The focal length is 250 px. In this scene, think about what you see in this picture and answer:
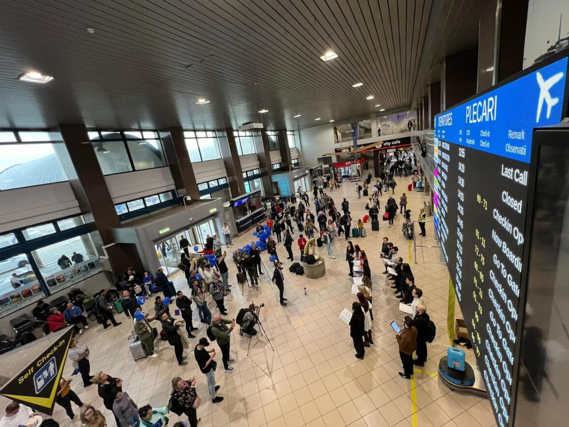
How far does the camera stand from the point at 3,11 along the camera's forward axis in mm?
3581

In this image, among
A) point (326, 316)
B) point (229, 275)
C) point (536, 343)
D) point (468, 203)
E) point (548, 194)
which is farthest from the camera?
point (229, 275)

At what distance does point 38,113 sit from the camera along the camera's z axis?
844cm

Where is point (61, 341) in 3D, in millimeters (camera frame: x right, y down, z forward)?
(-3564, 2042, 4058)

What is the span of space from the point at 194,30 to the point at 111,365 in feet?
28.6

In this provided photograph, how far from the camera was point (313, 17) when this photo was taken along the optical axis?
5.15 meters

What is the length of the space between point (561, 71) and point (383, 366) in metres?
6.15

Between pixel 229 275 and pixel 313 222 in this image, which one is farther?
pixel 313 222

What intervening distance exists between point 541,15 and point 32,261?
15206 millimetres

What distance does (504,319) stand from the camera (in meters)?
1.58

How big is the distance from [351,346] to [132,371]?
581cm

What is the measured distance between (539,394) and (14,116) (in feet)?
43.1

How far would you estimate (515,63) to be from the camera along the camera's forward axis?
3229mm

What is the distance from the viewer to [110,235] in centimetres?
1176

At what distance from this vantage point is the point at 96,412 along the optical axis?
421 centimetres

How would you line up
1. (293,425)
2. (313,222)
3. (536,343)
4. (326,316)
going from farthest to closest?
(313,222), (326,316), (293,425), (536,343)

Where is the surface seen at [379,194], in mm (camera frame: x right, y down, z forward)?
(7928, -1587, 20993)

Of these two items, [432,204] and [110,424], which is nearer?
[110,424]

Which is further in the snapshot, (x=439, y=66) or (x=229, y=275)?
(x=229, y=275)

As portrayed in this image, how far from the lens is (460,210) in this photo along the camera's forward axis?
107 inches

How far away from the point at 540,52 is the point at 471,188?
184 centimetres

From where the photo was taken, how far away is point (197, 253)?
12.8m

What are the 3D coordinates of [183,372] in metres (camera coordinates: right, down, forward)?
(-2.54, 3.99, 6.35)
